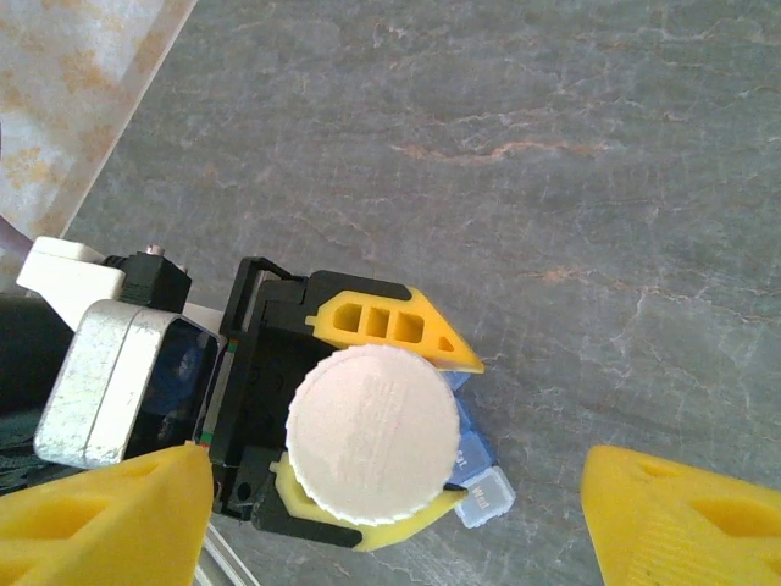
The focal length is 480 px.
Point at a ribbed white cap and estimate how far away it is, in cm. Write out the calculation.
Pixel: (372, 434)
Opposite edges: (373, 344), (373, 525)
Size in pixels = 525 - 344 = 181 px
Physical size: about 4.0 cm
Depth = focal length * physical size / size in pixels = 480 * 4.0 / 181 = 10.6 cm
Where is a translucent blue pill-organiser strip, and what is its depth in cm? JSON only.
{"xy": [486, 495], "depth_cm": 32.9}
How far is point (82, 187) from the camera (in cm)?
64.1
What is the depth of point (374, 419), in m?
0.109
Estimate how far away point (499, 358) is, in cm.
36.4
